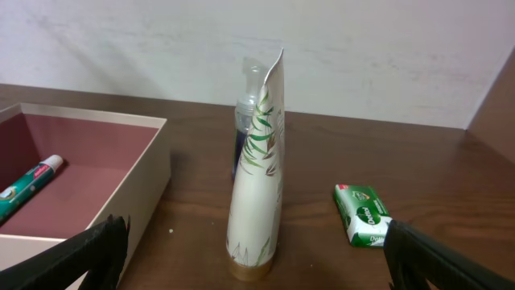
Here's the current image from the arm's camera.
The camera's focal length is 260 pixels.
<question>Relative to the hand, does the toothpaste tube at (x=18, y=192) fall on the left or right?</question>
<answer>I'd say left.</answer>
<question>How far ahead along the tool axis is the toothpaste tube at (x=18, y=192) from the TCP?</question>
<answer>Something like 170 millimetres.</answer>
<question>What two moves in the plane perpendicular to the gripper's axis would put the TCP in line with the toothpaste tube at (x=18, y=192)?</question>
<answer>The gripper should go 270 millimetres to the left and 101 millimetres down.</answer>
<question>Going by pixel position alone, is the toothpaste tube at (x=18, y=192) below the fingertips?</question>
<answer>No.</answer>
